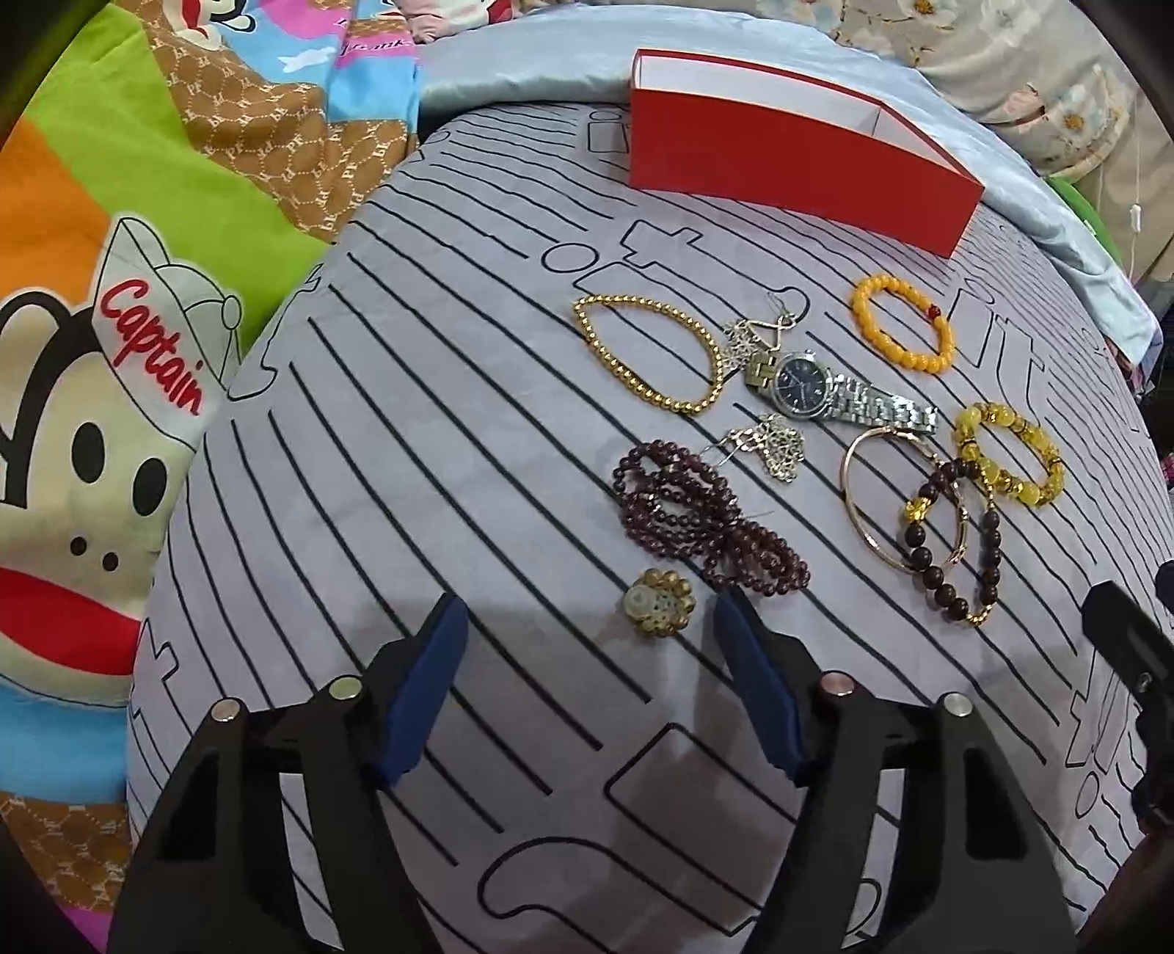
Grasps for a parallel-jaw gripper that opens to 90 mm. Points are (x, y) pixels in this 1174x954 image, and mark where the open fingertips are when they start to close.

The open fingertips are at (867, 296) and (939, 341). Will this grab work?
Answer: No

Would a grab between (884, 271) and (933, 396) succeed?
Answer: Yes

